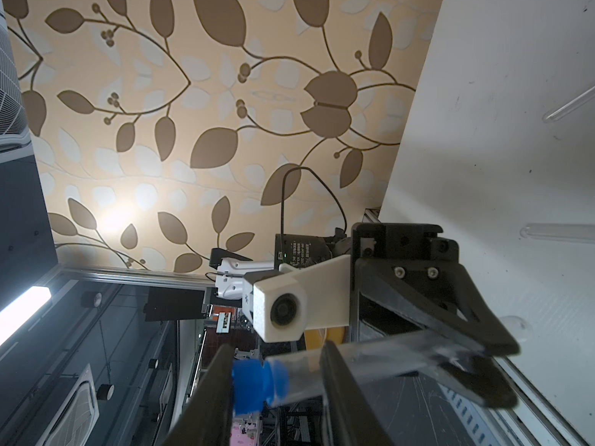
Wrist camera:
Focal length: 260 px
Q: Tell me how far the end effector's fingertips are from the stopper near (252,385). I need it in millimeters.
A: 12 mm
